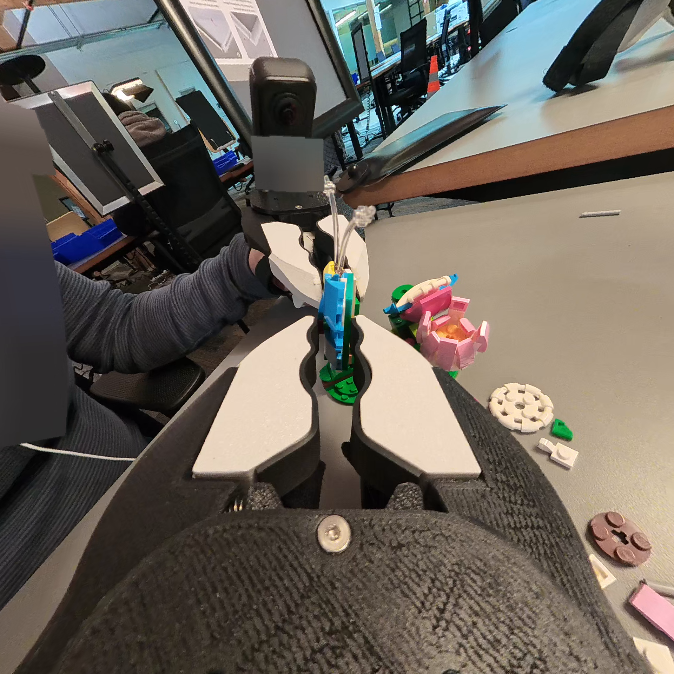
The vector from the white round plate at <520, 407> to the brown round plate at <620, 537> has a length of 0.060 meters.
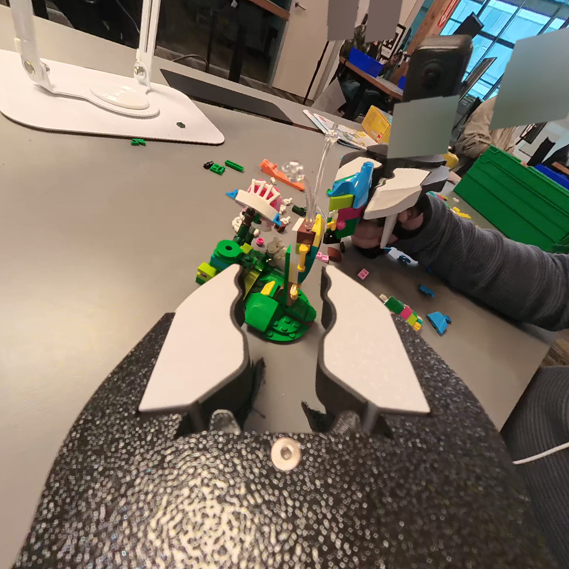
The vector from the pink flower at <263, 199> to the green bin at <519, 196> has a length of 0.740 meters.
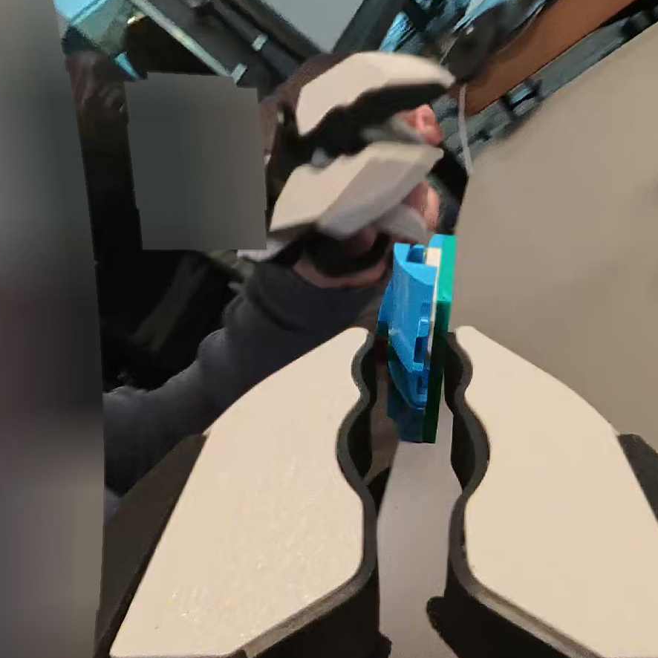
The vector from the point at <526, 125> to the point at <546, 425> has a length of 0.403 meters.
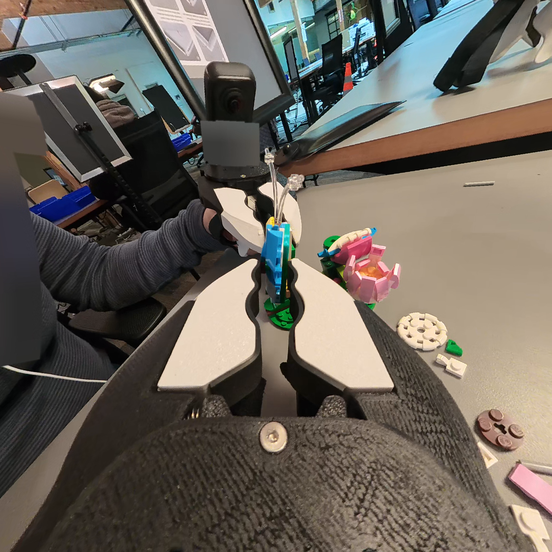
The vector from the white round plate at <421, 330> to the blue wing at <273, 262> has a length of 0.117 meters.
